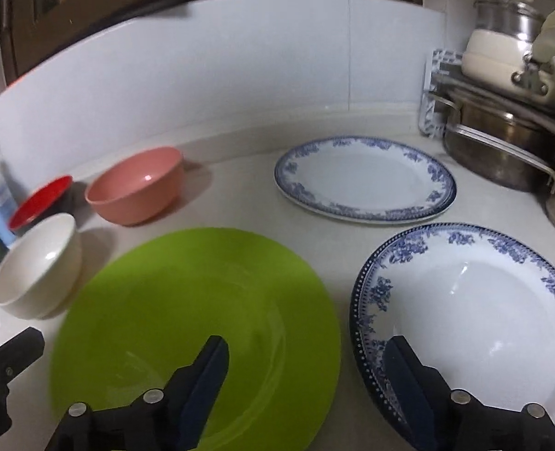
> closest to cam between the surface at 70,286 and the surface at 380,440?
the surface at 380,440
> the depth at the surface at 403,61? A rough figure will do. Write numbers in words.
thirty-seven centimetres
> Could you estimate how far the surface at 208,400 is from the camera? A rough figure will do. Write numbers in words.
eight centimetres
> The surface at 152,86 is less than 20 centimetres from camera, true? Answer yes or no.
no
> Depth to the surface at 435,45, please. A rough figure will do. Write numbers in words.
thirty-six centimetres
